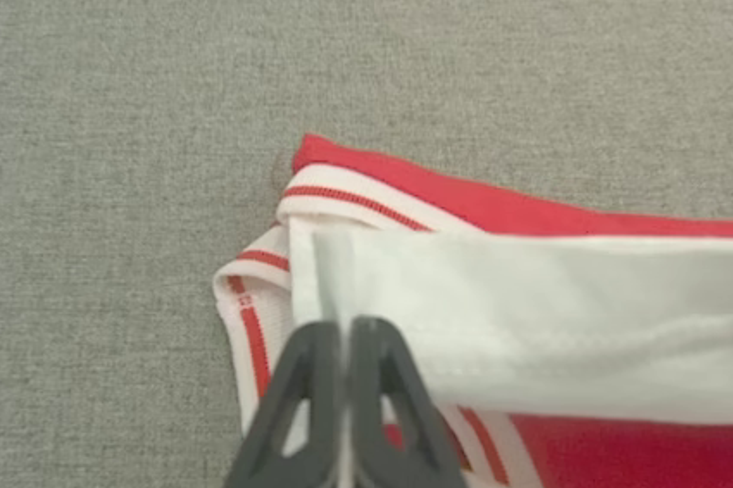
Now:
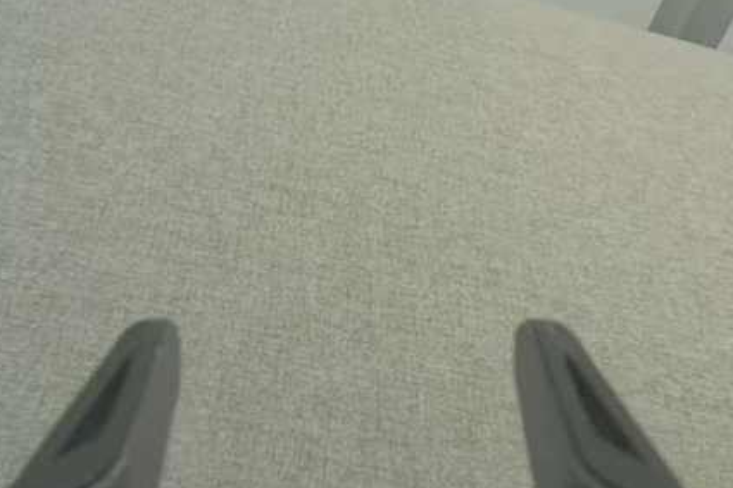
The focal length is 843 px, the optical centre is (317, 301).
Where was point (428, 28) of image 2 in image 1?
out of view
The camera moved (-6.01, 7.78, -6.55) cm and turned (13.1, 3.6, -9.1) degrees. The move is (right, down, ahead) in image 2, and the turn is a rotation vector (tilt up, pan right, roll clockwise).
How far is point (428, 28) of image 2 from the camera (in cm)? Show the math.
In image 1: out of view, so can't triangulate
Depth: about 39.1 cm
